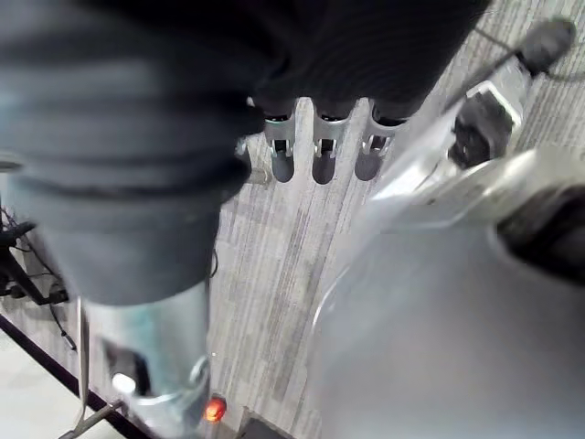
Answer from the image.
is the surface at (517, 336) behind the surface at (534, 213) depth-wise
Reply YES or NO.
NO

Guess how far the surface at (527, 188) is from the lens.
17cm

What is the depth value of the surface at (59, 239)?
5cm

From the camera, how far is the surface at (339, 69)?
7cm

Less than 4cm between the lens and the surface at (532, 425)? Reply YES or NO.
NO

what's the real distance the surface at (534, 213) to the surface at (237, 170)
17cm

